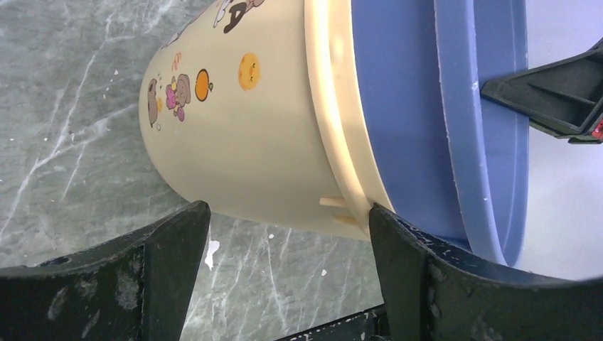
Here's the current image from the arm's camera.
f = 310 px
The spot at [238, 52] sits 6.6 in from the camera.
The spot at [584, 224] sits 23.1 in from the camera.
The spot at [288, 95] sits 5.6 in from the camera.
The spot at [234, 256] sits 14.9 in from the camera.
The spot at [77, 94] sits 11.9 in from the camera.
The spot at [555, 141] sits 24.6 in from the camera.
